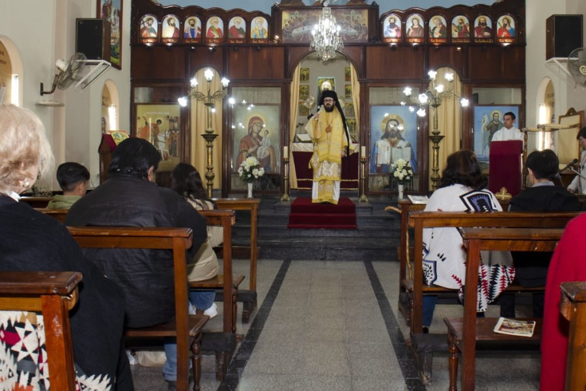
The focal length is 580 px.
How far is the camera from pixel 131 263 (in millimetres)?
3070

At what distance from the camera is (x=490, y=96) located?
14.2 meters

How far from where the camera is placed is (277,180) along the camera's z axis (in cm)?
1422

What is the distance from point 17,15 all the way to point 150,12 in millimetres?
5508

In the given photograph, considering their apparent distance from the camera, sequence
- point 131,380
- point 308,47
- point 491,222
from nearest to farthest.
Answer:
point 131,380 → point 491,222 → point 308,47

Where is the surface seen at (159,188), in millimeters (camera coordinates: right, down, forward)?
(-756, -43, 3287)

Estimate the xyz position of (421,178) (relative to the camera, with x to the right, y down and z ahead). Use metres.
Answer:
(3.12, -0.42, 14.05)

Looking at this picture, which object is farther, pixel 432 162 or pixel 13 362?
pixel 432 162

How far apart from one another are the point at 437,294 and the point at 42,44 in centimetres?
839

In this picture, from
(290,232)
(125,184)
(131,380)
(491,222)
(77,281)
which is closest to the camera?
(77,281)

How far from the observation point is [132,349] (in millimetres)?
3826

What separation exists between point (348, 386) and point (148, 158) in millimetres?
1913

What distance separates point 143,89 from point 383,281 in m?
9.28

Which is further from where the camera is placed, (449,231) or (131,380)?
(449,231)

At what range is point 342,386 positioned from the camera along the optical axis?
3.72 meters

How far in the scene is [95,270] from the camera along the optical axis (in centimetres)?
208

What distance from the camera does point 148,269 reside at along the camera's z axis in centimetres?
311

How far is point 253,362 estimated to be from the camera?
4.21m

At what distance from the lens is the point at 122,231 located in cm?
290

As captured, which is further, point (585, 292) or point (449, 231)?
point (449, 231)

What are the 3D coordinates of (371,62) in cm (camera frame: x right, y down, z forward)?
(189, -320, 1391)

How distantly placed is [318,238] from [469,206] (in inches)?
213

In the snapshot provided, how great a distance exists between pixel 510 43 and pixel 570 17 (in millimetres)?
2856
